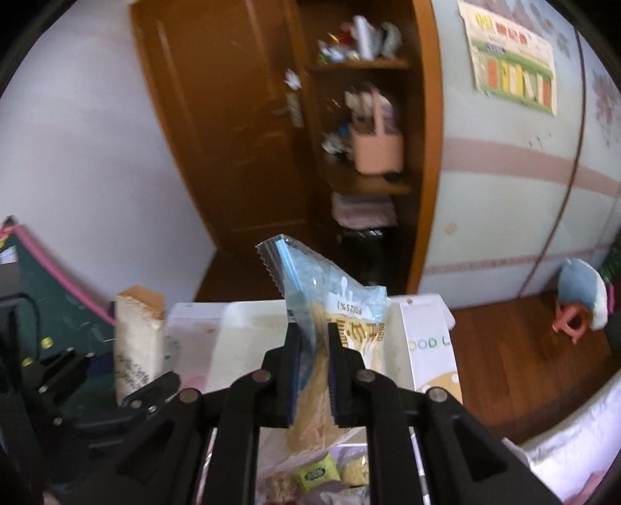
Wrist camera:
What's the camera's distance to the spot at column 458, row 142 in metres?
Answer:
The spot at column 458, row 142 lies at roughly 0.520 meters from the camera.
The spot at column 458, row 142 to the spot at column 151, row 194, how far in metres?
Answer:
Between the spot at column 458, row 142 and the spot at column 151, row 194, the distance is 1.407 meters.
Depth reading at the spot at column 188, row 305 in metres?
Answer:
Measured from the camera, the spot at column 188, row 305 is 0.566 meters away.
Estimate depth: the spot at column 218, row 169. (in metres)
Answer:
Measured from the camera, the spot at column 218, row 169 is 1.286 meters away.
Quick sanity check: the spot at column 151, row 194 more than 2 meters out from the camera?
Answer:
nope
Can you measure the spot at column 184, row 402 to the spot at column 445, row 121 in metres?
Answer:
The direct distance between the spot at column 184, row 402 and the spot at column 445, row 121 works out to 0.738 meters.
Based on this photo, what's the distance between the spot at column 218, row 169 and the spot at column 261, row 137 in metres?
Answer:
The spot at column 261, row 137 lies at a distance from the spot at column 218, row 169 of about 0.343 meters.
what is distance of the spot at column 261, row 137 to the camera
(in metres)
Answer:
Seen from the camera, the spot at column 261, row 137 lies at a depth of 1.141 meters.
